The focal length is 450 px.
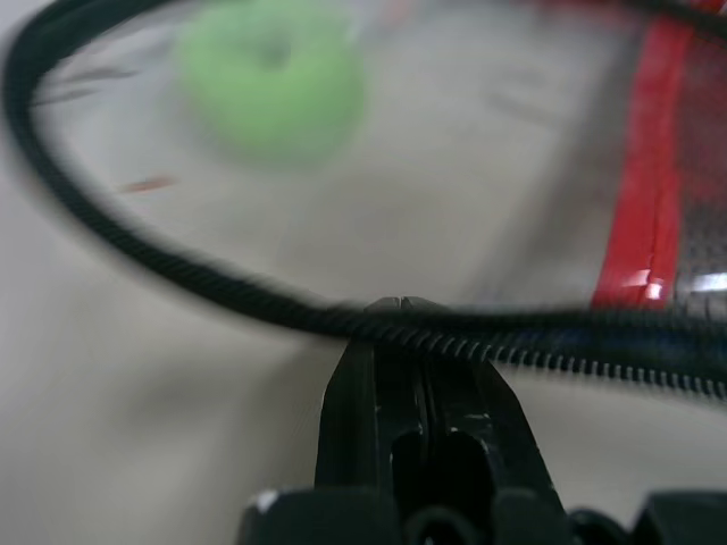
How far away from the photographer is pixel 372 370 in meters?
0.067

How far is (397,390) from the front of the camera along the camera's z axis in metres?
0.064

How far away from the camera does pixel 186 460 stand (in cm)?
8.5

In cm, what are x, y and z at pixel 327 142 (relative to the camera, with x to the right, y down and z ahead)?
(-1.1, -4.1, 13.8)

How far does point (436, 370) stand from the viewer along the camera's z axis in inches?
2.66

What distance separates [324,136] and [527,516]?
0.385 feet

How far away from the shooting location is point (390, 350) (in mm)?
69

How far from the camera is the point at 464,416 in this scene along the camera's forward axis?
0.061 m

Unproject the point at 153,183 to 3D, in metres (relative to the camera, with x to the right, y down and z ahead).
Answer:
(-0.058, -0.025, 0.123)

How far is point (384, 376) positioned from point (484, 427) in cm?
1.5

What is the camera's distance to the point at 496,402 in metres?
0.064

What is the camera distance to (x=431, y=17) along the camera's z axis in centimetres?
16.9

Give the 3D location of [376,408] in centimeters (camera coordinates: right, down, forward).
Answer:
(0.2, 1.8, 6.1)

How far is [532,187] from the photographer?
128 millimetres
